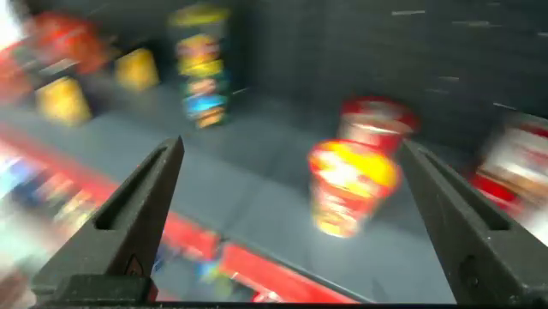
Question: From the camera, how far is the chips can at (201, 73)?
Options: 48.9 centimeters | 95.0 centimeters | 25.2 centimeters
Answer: 48.9 centimeters

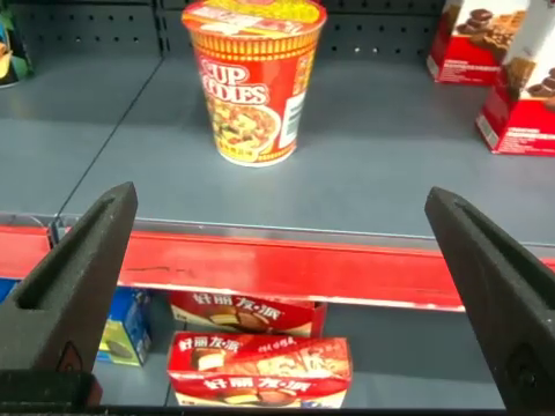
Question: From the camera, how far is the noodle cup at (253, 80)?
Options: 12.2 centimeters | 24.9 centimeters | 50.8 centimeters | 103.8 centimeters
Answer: 24.9 centimeters

